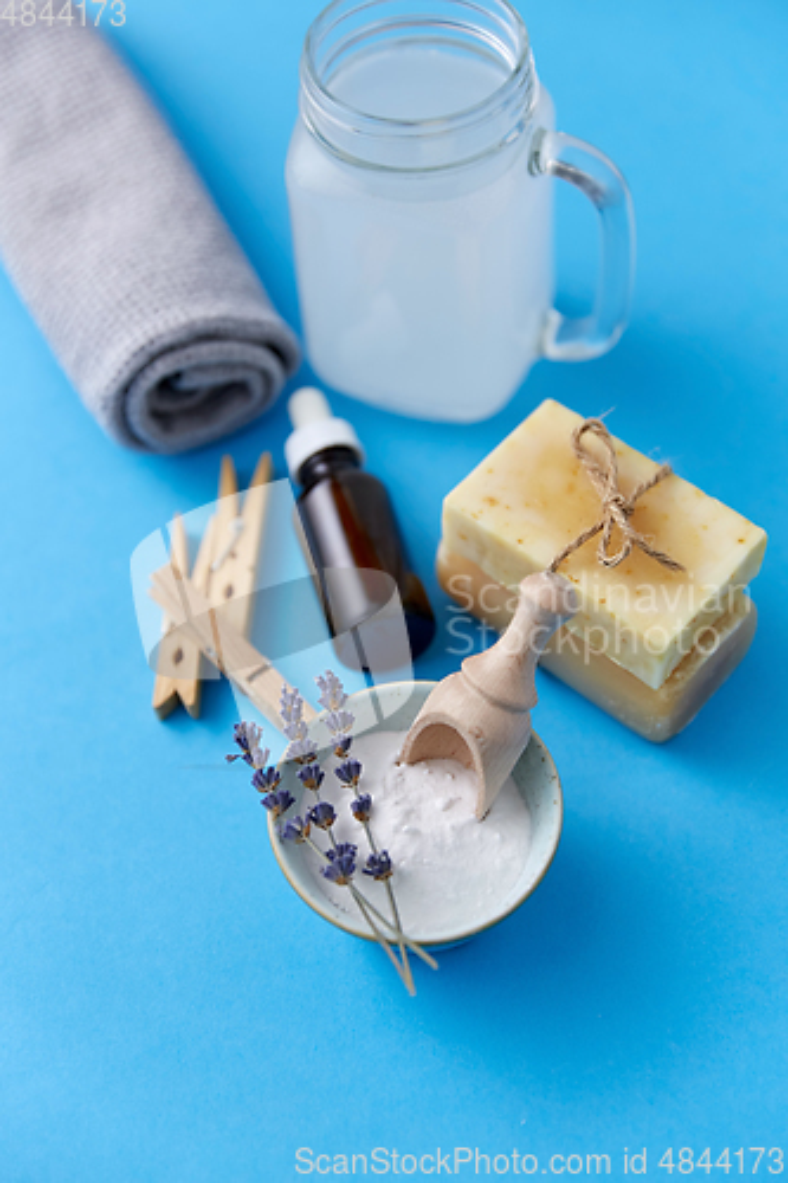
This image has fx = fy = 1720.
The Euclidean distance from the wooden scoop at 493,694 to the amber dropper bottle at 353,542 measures 4.4 inches.
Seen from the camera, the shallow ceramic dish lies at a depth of 20.2 inches.
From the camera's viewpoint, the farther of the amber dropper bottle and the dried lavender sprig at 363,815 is the amber dropper bottle.
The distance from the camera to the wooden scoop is 18.5 inches.
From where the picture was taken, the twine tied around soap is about 20.2 inches away.
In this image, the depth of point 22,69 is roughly 24.7 inches.
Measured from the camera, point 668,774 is 21.7 inches away.
